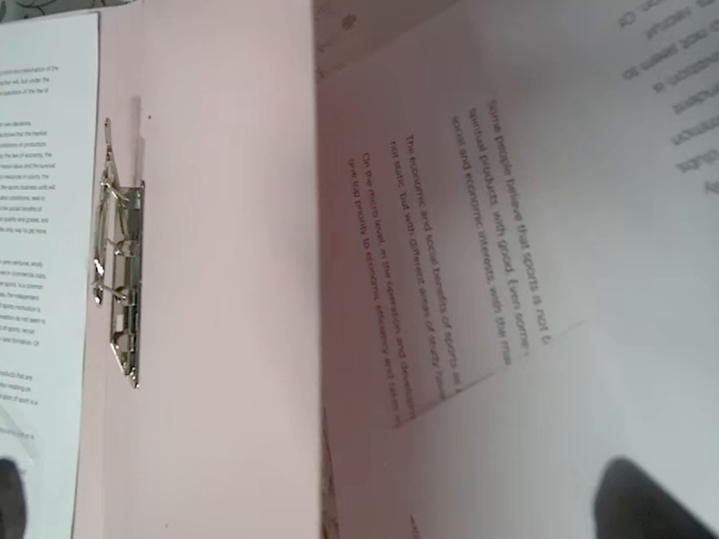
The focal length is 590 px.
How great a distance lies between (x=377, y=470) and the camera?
216 mm

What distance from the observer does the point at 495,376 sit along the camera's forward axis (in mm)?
185

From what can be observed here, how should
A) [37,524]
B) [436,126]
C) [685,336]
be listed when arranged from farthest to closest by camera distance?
1. [37,524]
2. [436,126]
3. [685,336]

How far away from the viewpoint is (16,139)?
30.0 centimetres

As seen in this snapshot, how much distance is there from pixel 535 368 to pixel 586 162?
5.5cm

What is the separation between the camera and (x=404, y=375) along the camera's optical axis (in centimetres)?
20.7

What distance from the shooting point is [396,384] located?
209mm

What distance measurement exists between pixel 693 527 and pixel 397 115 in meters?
0.144

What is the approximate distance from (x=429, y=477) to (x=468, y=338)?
0.044 m

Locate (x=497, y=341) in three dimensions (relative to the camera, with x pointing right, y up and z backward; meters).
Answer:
(0.039, -0.018, -0.184)

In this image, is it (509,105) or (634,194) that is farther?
(509,105)

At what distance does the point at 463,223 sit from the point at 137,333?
169 millimetres

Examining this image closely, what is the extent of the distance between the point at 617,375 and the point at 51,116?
0.280 meters

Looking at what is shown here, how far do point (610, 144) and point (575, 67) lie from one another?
22mm

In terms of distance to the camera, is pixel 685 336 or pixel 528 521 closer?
pixel 685 336

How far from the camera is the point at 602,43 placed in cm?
15.6

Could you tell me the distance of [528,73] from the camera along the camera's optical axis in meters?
0.171

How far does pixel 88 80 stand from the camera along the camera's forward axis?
0.286 m

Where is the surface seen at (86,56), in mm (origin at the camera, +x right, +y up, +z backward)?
(-142, 103, -284)

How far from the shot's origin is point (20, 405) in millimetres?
310

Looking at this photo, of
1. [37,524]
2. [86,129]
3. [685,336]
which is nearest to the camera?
[685,336]

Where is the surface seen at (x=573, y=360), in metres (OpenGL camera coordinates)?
(0.056, -0.021, -0.169)

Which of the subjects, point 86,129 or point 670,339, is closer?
point 670,339
